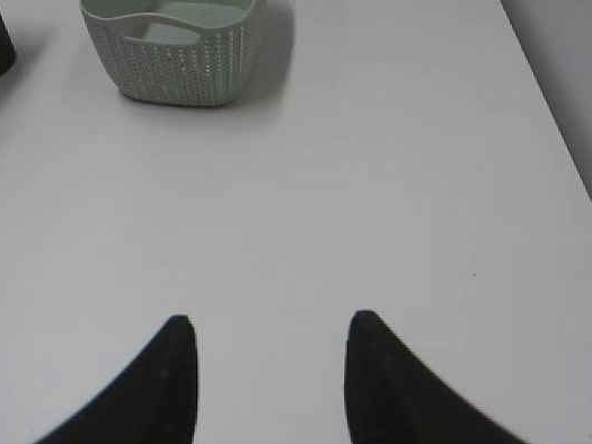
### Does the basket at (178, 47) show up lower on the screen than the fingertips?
No.

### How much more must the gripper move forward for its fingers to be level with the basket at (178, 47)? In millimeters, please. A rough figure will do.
For the fingertips to be even with the basket at (178, 47), the arm must advance 376mm.

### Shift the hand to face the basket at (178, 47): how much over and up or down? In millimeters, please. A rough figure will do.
In the wrist camera view, aligning the jaws with the basket at (178, 47) takes a move of 70mm to the left and 30mm up.

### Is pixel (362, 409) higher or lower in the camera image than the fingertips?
Pixel (362, 409) is lower in the camera image.

